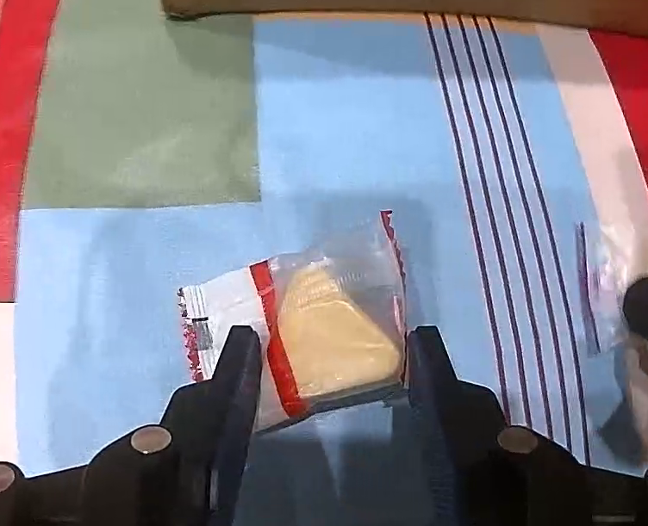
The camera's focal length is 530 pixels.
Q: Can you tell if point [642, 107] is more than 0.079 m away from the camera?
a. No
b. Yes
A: b
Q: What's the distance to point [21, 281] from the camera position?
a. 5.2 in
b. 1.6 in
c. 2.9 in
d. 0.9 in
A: a
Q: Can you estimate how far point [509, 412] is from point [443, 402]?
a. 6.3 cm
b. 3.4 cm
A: a
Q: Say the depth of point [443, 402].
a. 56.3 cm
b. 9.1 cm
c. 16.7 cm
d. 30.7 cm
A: b
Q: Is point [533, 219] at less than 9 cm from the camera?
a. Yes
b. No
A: b
